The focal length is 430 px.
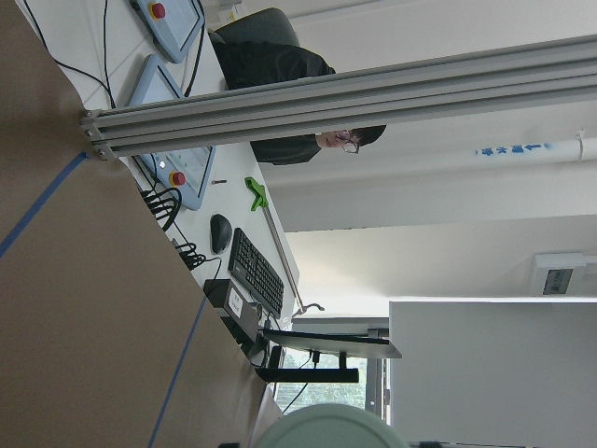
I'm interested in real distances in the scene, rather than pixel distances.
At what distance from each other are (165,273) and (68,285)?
8.47 inches

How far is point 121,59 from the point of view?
84.5 cm

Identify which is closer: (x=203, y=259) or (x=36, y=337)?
(x=36, y=337)

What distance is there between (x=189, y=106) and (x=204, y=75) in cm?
69.1

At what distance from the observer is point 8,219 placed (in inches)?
18.85

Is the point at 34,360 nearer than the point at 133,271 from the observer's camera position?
Yes

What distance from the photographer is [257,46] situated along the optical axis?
1.462 meters

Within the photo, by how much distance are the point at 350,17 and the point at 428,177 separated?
99.0 centimetres

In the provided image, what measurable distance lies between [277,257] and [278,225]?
0.125 meters

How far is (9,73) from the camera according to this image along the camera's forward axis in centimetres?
49.1

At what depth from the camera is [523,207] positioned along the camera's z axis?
227.7 cm

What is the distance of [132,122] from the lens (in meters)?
0.573

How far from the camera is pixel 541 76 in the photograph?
448mm

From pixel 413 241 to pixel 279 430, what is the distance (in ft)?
7.695

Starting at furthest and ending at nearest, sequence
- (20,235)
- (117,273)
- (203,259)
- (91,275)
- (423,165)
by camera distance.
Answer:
(423,165)
(203,259)
(117,273)
(91,275)
(20,235)

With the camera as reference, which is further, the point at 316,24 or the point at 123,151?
the point at 316,24

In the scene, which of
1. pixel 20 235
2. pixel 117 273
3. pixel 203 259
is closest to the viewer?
pixel 20 235

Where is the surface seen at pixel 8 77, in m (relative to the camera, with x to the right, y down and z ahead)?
(-0.329, -0.169, 0.489)

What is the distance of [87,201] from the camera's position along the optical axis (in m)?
0.594

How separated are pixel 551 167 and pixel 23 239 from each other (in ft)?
8.377

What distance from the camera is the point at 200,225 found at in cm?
108.1

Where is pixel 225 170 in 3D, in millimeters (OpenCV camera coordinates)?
(-211, -160, 1248)

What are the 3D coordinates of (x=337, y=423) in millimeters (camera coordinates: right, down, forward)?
(20, 100, 220)
